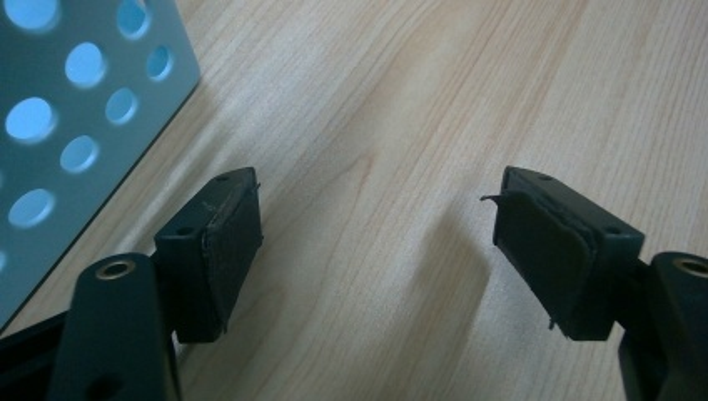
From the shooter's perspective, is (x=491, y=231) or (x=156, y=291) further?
(x=491, y=231)

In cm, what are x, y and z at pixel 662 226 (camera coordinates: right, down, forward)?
(10.2, 0.8, 11.9)

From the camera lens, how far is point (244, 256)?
3.32 inches

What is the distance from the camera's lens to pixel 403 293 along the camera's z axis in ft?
0.340

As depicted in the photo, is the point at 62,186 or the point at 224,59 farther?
the point at 224,59

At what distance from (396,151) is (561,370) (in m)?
0.080

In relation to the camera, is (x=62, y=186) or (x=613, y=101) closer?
(x=62, y=186)

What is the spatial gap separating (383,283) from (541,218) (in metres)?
0.045

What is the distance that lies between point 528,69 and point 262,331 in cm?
12.8

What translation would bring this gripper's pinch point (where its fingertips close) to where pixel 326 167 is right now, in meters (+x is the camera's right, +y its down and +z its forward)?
(-0.013, -0.006, 0.005)

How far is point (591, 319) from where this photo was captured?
7.1 centimetres

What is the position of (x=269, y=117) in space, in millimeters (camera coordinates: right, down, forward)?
(-27, -27, 116)

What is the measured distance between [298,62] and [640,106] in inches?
5.01

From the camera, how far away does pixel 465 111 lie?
125 mm

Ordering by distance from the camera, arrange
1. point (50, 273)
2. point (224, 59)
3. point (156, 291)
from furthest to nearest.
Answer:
1. point (224, 59)
2. point (50, 273)
3. point (156, 291)

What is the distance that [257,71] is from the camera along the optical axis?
0.399 feet

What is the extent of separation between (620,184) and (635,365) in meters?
0.080

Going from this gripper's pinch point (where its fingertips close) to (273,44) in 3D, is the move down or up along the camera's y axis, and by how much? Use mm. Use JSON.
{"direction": "up", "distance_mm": 50}

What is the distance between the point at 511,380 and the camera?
0.325 feet

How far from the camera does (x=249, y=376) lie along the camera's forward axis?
0.305 feet

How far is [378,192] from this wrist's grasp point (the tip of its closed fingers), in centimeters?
0.6

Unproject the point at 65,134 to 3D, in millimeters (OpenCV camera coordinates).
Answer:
(-58, -13, 72)

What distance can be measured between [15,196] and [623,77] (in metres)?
0.188

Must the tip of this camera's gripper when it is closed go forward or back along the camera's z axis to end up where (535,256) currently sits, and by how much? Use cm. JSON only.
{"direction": "back", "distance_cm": 2.4}

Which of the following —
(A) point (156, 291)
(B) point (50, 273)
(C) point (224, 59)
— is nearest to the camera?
(A) point (156, 291)

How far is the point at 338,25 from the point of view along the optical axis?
5.15 inches

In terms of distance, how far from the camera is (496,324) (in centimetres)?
10.3
